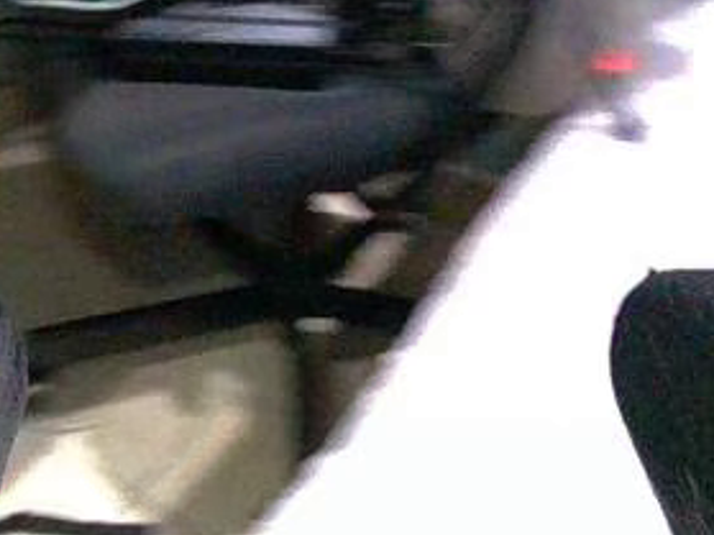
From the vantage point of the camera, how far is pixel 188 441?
1.03 metres

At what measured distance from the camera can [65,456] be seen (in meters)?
1.00

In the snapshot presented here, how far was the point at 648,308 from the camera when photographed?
99 mm

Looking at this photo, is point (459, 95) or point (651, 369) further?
point (459, 95)

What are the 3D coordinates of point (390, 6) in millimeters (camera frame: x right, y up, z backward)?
(26, 218, -872)

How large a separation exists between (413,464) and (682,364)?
0.41m

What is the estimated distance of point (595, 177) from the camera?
27.06 inches

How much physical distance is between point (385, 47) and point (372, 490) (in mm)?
498

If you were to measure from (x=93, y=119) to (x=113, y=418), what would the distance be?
0.34 metres

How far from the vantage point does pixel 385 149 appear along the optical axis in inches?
33.80

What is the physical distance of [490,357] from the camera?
0.55 m

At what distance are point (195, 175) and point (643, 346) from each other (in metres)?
0.73

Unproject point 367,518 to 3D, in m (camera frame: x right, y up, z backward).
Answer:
(0.003, -0.112, -0.473)

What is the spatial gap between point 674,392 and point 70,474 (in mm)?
958

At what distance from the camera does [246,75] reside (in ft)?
2.94

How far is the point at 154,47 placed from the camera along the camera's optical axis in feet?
2.93

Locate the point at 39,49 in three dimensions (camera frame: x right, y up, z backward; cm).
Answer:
(-28.3, 19.4, -90.2)

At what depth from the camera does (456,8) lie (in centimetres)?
84.0

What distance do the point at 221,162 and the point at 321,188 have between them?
0.09 meters

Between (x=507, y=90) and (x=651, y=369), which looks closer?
(x=651, y=369)
